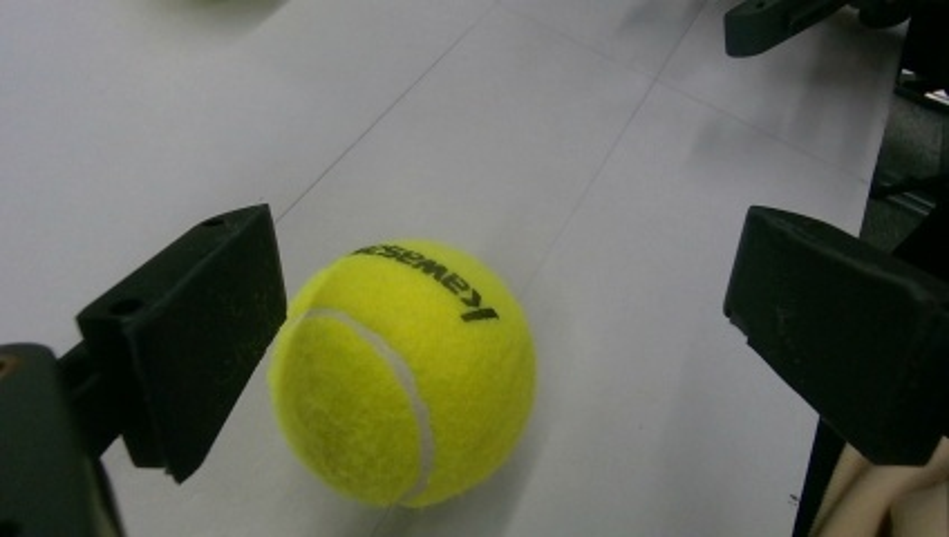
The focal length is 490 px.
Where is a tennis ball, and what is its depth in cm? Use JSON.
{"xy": [403, 365], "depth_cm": 9.8}
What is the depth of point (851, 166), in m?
0.226
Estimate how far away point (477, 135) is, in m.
0.212
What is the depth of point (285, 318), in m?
0.100
